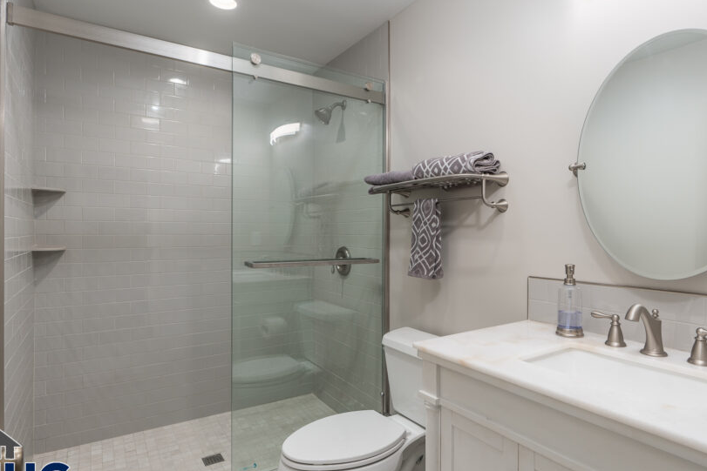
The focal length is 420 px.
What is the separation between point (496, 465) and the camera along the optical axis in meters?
0.99

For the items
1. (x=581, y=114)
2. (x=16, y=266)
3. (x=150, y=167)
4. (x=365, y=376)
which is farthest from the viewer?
(x=150, y=167)

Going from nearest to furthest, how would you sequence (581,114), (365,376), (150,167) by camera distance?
(581,114)
(365,376)
(150,167)

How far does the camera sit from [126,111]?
2684mm

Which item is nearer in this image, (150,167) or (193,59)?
(193,59)

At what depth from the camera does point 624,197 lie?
124 centimetres

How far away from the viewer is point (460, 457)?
3.58 feet

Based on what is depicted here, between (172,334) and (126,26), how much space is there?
188 centimetres

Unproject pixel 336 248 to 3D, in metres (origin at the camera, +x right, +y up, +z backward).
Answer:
(-0.08, -0.07, -2.20)

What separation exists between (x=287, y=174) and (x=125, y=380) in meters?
1.71

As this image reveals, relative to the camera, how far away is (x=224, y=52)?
286 centimetres

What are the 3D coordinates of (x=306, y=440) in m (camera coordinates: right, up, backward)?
(-0.17, -0.76, -1.57)

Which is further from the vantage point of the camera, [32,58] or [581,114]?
[32,58]

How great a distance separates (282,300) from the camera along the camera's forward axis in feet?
6.88

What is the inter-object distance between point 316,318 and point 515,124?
1.35 metres

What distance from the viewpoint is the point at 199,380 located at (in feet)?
9.40

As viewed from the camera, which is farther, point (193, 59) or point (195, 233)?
point (195, 233)

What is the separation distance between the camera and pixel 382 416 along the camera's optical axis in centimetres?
177

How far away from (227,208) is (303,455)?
1.88 metres

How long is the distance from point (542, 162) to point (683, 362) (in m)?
0.79

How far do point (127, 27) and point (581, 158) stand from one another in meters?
2.60

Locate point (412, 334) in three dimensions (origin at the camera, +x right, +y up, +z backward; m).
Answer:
(0.28, -0.46, -1.92)

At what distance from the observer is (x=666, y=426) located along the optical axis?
26.0 inches
